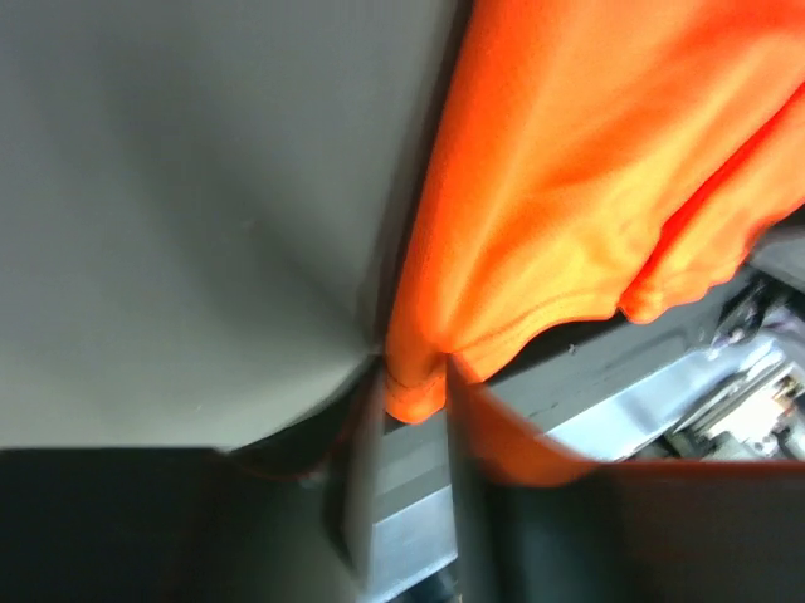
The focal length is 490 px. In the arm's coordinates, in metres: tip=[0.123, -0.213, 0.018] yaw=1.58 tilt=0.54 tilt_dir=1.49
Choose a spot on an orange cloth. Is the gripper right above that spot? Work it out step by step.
Orange cloth: pixel (619, 151)
Spot straight below the gripper: (412, 365)
Error right in the image: about 0.075 m
Error up in the image: about 0.043 m
Image right, in the arm's axes = (cos(yaw), sin(yaw)) = (cos(1.58), sin(1.58)) = (-0.009, 1.000)
Image up, in the arm's axes = (-sin(yaw), cos(yaw)) = (-1.000, -0.009)
Move = error right * image right + error up * image up = 0.075 * (-0.009, 1.000) + 0.043 * (-1.000, -0.009) = (-0.044, 0.075) m
Target = tip + move = (0.123, -0.213) + (-0.044, 0.075) = (0.079, -0.138) m
Distance to move = sqrt((-0.044)^2 + 0.075^2) = 0.087 m
Lined up (within 0.02 m)? 0.087 >= 0.02, so no
